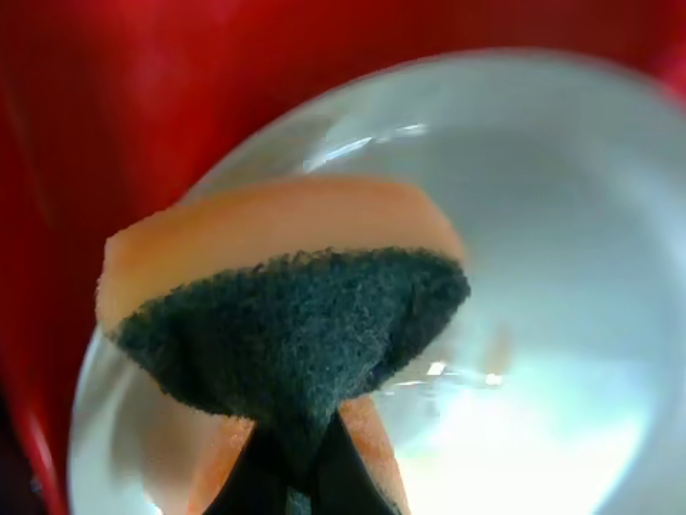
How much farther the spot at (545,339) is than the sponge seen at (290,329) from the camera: 2.6 inches.
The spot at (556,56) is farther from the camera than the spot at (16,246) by 0.9 inches.
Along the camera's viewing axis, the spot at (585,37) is 4.8 inches out.
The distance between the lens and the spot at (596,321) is 5.5 inches.
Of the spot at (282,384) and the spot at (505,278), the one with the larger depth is the spot at (505,278).
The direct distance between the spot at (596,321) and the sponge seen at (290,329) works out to 4.2 inches.
